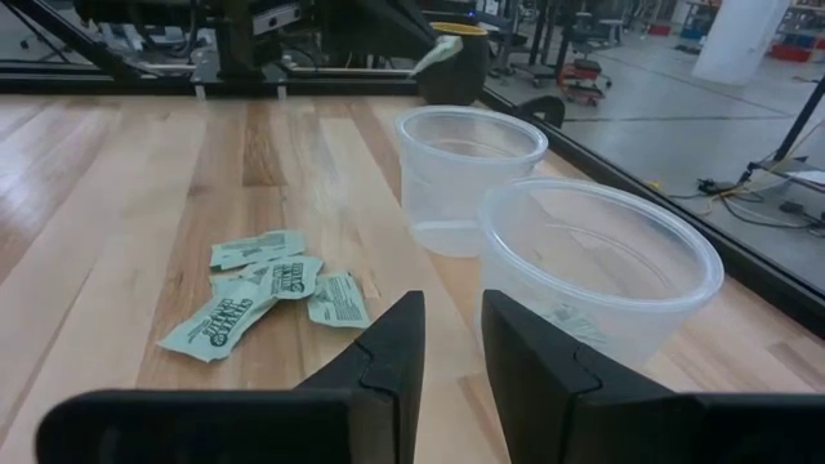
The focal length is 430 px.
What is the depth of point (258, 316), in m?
0.247
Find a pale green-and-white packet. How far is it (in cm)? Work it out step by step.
Pixel: (337, 302)
Edge pixels: (308, 300), (362, 300)
Size in pixels = 362 - 308 = 54 px
Real size ≈ 3.3 cm
Depth = focal length * real size / size in pixels = 430 * 3.3 / 54 = 26.3 cm
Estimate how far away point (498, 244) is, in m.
0.182
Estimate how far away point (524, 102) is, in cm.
60.2
